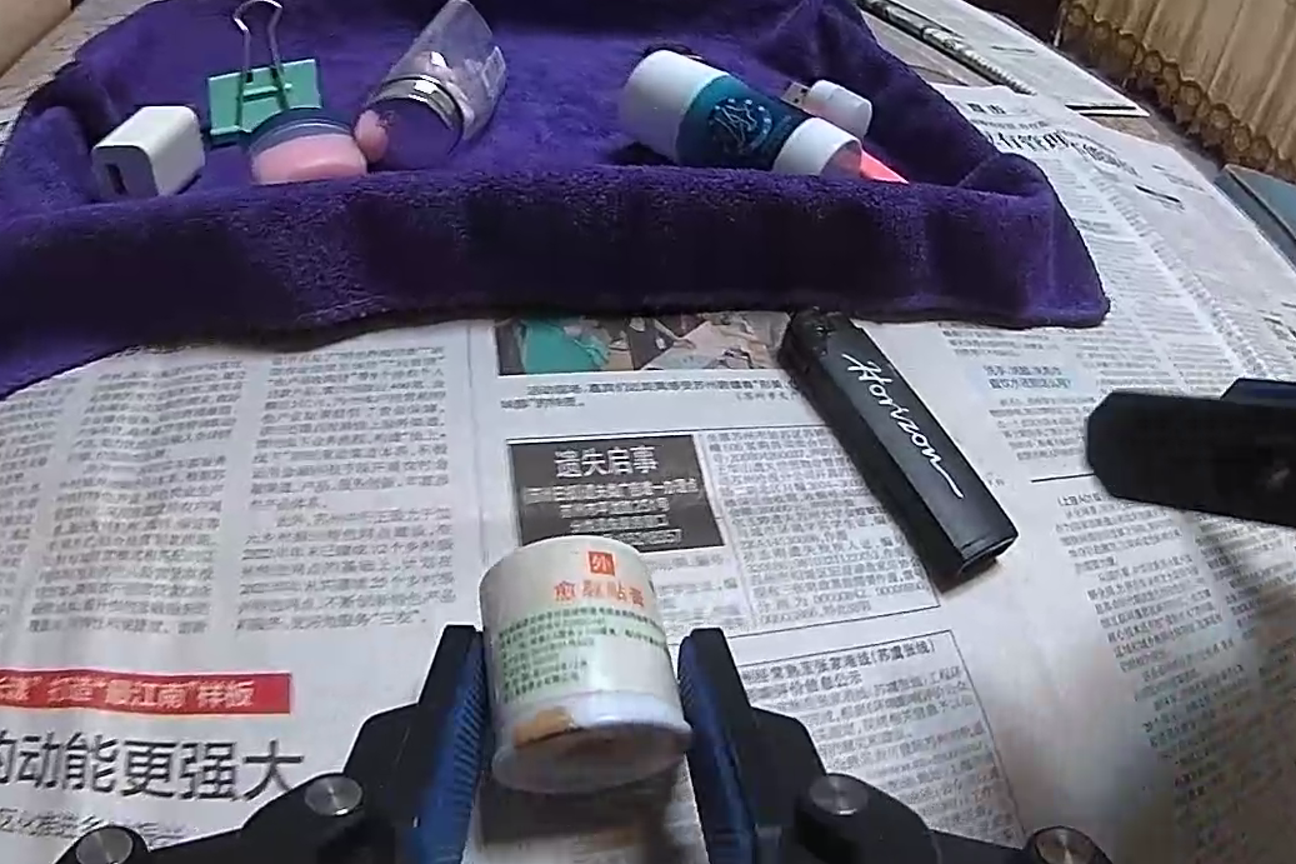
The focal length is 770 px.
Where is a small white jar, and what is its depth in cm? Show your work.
Position in the image: (583, 669)
Opposite edges: (488, 672), (673, 660)
Size in pixels = sqrt((673 - 488)^2 + (672 - 660)^2) = 185 px
Physical size: about 2.7 cm
Depth = focal length * physical size / size in pixels = 770 * 2.7 / 185 = 11.2 cm
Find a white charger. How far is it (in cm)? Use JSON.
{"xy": [148, 153], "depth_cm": 19.4}
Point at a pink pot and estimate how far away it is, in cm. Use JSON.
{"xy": [304, 156], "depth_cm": 20.4}
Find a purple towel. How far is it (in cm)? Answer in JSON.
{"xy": [470, 250], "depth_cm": 18.0}
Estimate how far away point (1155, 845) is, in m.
0.11
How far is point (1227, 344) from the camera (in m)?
0.24
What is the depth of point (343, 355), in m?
0.18
